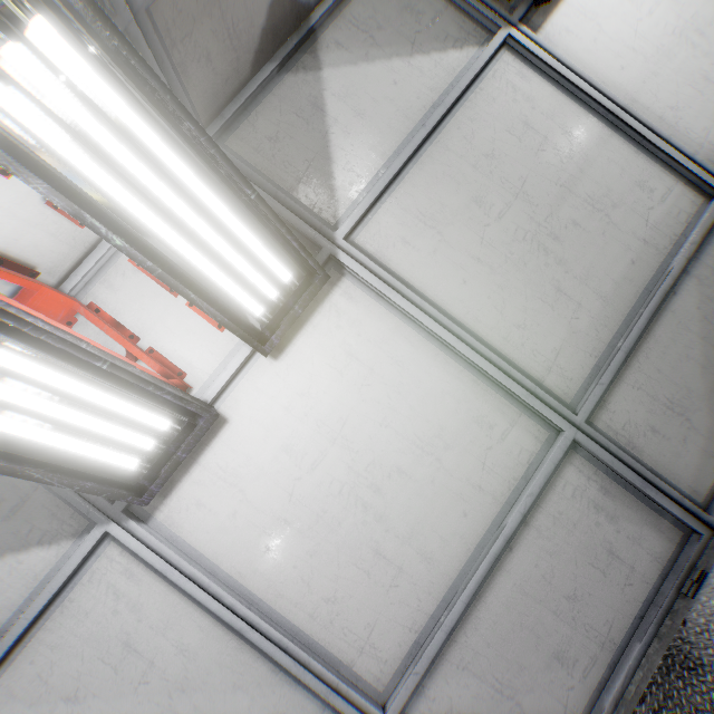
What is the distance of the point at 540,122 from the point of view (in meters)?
2.46

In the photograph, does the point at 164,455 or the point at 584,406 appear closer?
the point at 164,455

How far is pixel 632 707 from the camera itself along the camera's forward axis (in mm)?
1974

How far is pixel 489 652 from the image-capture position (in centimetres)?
207

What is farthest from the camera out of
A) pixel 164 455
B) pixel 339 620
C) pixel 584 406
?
pixel 584 406

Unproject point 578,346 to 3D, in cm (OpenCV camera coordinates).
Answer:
(143, -7, 230)

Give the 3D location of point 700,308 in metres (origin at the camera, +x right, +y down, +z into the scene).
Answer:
(2.30, -0.33, 2.39)

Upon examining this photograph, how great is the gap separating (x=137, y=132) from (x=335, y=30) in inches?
72.9

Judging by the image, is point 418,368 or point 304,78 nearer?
point 418,368

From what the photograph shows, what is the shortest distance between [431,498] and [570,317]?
1464mm

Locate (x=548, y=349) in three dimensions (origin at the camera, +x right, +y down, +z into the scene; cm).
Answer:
(123, -5, 229)

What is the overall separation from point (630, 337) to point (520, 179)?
126 centimetres

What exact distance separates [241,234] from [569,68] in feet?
8.39

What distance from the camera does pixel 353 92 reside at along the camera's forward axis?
238 centimetres

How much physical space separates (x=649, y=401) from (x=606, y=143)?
5.84 ft

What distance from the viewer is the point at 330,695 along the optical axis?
6.34 ft

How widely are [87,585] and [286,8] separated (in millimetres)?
3582

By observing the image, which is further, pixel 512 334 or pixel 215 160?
pixel 512 334

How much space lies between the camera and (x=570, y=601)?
213 cm

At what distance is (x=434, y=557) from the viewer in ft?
6.89

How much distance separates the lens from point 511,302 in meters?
2.30

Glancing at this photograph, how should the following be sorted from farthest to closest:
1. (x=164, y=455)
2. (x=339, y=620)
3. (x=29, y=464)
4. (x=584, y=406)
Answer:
(x=584, y=406) → (x=339, y=620) → (x=164, y=455) → (x=29, y=464)

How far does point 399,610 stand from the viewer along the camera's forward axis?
2.06 metres
